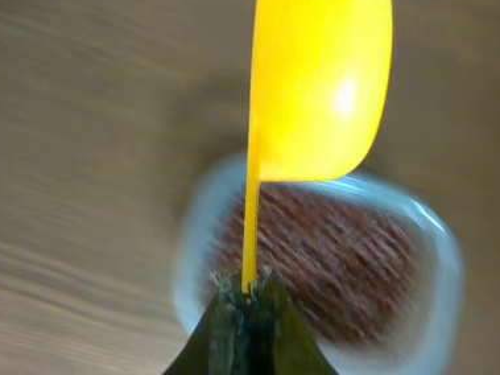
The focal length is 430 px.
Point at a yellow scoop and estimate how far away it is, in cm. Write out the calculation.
Pixel: (323, 13)
Endpoints: (250, 109), (379, 117)
Span in the image = √((379 - 250)² + (117 - 109)²) = 129 px
True span ≈ 3.2 cm
Distance = focal length × true span / span in the image = 430 × 3.2 / 129 = 10.7 cm
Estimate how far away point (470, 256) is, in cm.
34.7
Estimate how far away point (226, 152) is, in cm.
31.9
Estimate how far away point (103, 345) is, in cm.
28.6
